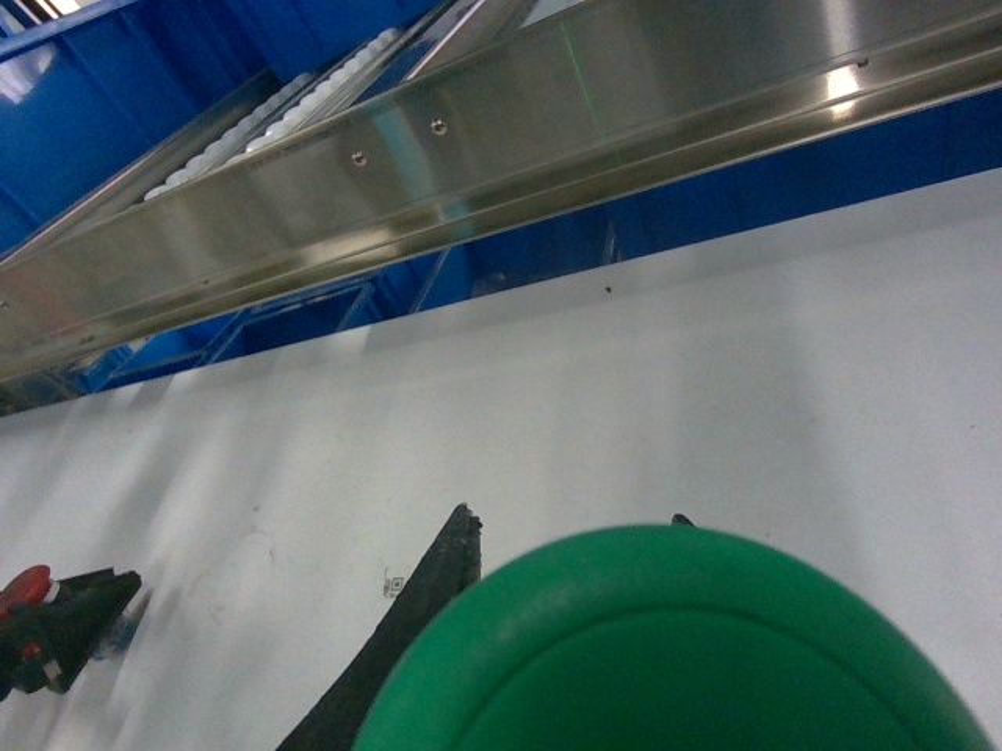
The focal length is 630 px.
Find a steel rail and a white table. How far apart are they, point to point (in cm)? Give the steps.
Steel rail: pixel (517, 133), depth ≈ 33.9 cm
White table: pixel (705, 391), depth ≈ 34.7 cm
Gap in the image plane ≈ 17.4 cm
Depth gap = 34.7 − 33.9 = 0.8 cm
Straight-line distance = √(gap in the image plane² + depth gap²) = √(17.4² + 0.8²) = 17.4 cm
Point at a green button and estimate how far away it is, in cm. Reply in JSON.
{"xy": [659, 650], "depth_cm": 6.3}
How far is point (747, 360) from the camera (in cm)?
34.6
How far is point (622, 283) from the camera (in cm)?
42.7
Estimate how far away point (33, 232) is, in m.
0.659
